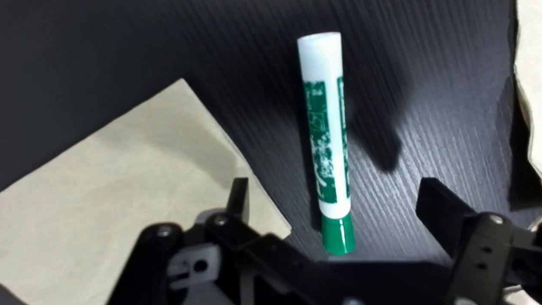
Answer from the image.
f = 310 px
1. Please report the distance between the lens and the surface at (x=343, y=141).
15.0 centimetres
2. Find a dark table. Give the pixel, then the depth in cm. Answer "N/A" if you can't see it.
(x=450, y=102), 16.1 centimetres
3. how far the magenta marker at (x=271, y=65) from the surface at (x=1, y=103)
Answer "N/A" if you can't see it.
N/A
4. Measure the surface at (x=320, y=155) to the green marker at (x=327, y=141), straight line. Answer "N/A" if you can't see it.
0.9 centimetres
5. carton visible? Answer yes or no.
No
